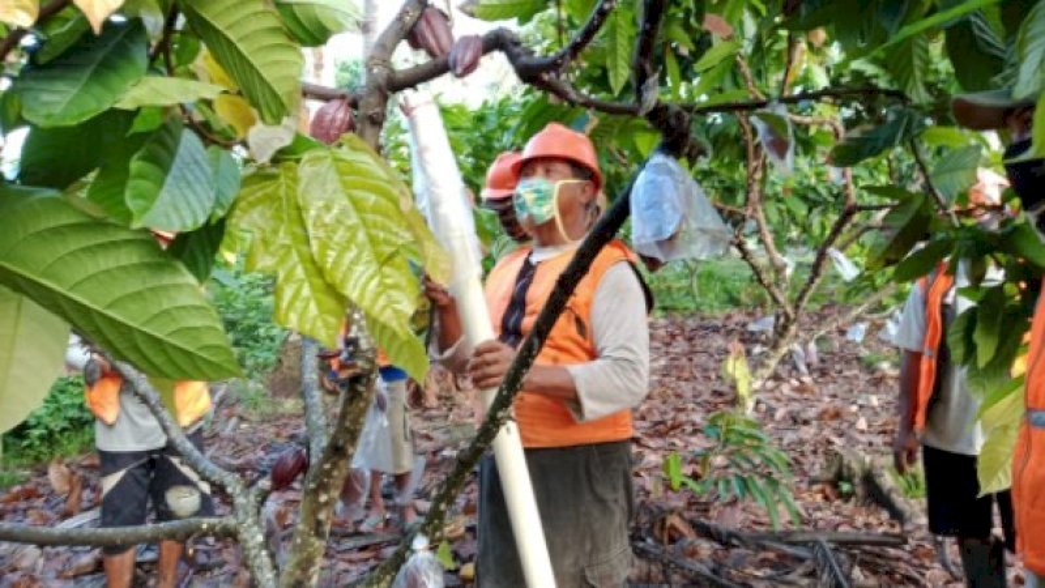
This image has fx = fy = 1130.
the white plastic bag covering pod at column 674, row 214 distance from viewpoint = 2.48m.
nearest pick (the orange cap at column 562, row 149, the large green leaf at column 363, row 243) = The large green leaf.
true length of the large green leaf at column 363, row 243 = 0.35m.
the white plastic bag covering pod at column 674, row 214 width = 0.19m.
width of the large green leaf at column 363, row 243 in scene = 0.14m.
